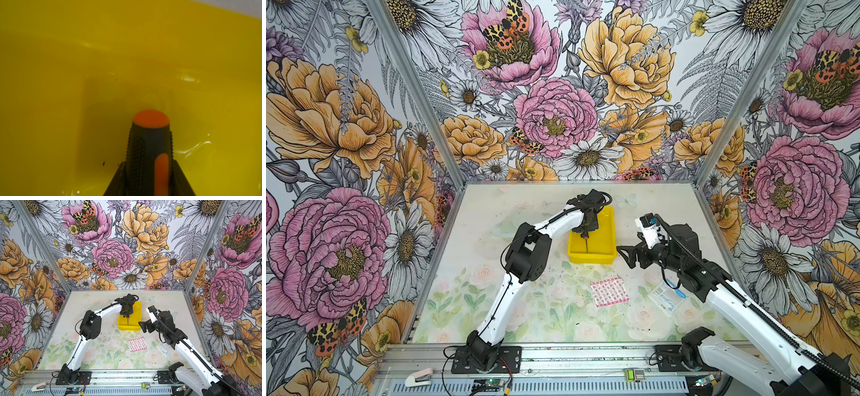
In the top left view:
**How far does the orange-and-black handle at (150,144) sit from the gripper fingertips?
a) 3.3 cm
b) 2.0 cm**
a

